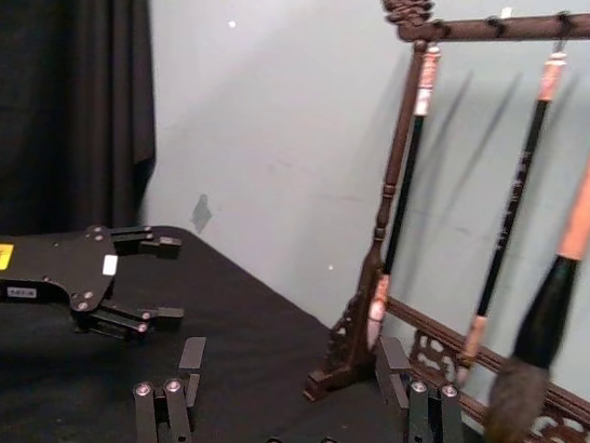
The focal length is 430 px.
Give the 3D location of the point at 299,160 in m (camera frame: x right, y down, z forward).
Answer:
(0.006, -0.081, 0.567)

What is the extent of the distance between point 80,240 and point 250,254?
368mm

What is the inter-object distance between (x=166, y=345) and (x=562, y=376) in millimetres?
363

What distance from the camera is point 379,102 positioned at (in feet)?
1.512

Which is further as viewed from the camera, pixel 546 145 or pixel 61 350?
pixel 61 350

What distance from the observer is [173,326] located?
0.999 feet

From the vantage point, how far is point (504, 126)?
362mm

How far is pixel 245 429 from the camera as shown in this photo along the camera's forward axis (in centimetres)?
35.6

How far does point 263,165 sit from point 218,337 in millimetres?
264

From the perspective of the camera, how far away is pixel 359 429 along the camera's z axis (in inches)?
14.83

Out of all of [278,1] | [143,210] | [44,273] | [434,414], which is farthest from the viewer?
[143,210]

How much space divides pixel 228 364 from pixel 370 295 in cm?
16.4

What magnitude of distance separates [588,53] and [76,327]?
41.5cm

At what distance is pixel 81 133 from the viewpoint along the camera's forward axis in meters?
0.867

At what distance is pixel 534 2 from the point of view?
340mm

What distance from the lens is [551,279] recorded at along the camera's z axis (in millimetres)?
271

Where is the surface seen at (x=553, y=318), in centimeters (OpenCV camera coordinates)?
(16.1, 6.0, 27.2)

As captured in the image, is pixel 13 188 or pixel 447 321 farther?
pixel 13 188

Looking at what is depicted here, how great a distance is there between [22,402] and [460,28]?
0.456 metres

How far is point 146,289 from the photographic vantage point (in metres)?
0.567

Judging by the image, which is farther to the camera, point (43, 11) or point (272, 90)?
point (43, 11)

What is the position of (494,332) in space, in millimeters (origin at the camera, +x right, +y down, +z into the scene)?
(174, 97, 381)

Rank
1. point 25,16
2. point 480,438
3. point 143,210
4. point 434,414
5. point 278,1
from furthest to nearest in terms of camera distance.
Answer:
1. point 143,210
2. point 25,16
3. point 278,1
4. point 480,438
5. point 434,414
